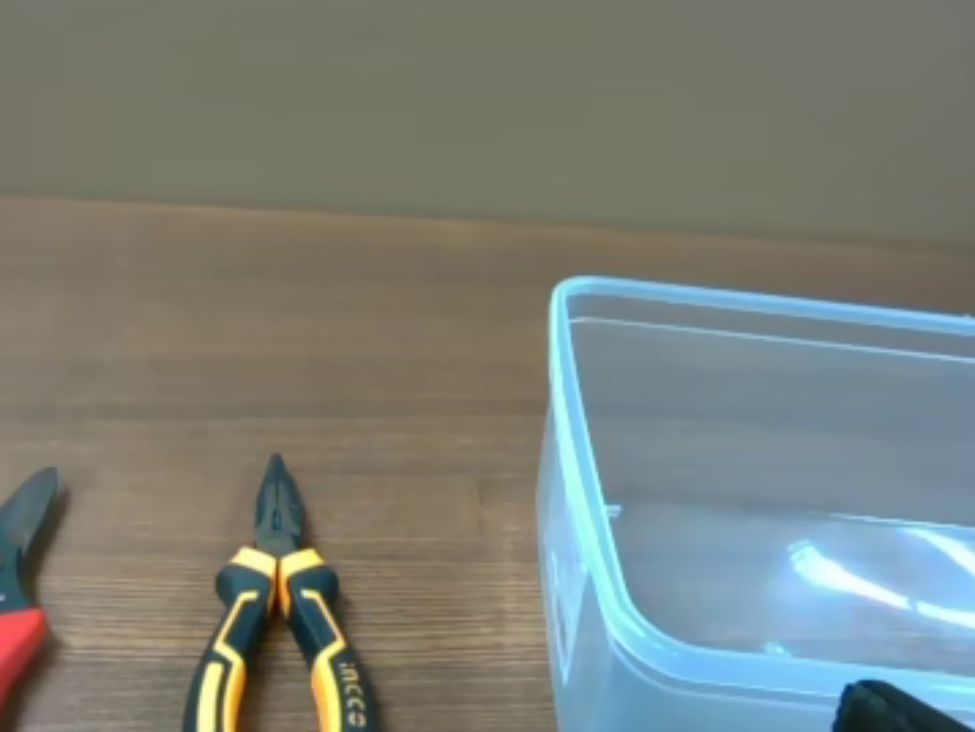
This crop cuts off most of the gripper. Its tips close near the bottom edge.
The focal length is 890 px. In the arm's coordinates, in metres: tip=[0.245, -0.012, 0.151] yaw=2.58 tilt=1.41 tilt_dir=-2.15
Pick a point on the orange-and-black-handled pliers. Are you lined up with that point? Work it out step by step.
Orange-and-black-handled pliers: at (271, 580)
Spot straight below the gripper: below the image
Offset right in the image ≈ -0.036 m
Offset up in the image ≈ 0.156 m
Image right, in the arm's axes = (cos(yaw), sin(yaw)) = (cos(2.58), sin(2.58)) = (-0.846, 0.533)
Image up, in the arm's axes = (-sin(yaw), cos(yaw)) = (-0.533, -0.846)
Move = offset right × image right + offset up × image up = -0.036 × (-0.846, 0.533) + 0.156 × (-0.533, -0.846) = (-0.053, -0.151) m
Goal = tip + move = (0.245, -0.012) + (-0.053, -0.151) = (0.192, -0.163) m
Distance to move = √((-0.053)² + (-0.151)²) = 0.160 m
Lined up (within 0.02 m)? 0.160 ≥ 0.02, so no
